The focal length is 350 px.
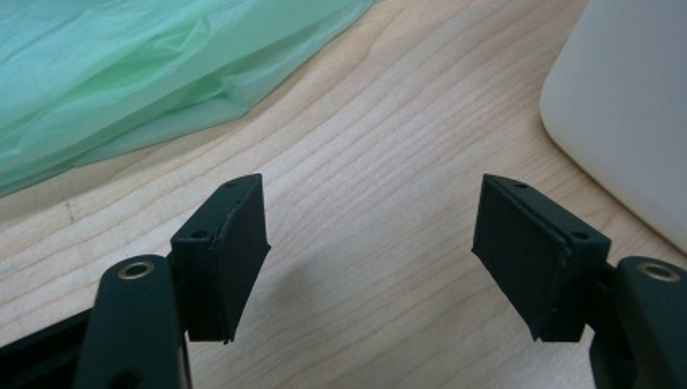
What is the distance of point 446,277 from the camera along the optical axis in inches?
4.50

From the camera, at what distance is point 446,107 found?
15.0 cm

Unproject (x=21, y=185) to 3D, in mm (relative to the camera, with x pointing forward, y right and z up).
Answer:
(132, -122, 4)

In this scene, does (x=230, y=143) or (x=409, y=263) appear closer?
(x=409, y=263)

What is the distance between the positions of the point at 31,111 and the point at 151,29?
6.4 centimetres

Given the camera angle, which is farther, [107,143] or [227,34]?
[227,34]

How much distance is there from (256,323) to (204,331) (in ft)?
0.122

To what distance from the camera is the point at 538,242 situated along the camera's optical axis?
0.241 ft

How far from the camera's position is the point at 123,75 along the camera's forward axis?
0.157m

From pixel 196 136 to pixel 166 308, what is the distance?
10.2cm

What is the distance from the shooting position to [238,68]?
0.157 metres

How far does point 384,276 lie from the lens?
0.377ft

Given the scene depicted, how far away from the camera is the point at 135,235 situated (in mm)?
123

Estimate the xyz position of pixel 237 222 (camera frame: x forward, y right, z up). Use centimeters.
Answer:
(8.0, -2.4, -0.6)

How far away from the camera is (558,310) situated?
7.1cm

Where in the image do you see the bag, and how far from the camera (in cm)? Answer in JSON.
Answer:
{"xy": [146, 73], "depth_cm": 15.8}

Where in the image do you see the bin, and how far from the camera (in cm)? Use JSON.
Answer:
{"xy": [622, 104], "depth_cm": 10.9}

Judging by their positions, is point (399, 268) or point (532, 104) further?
point (532, 104)
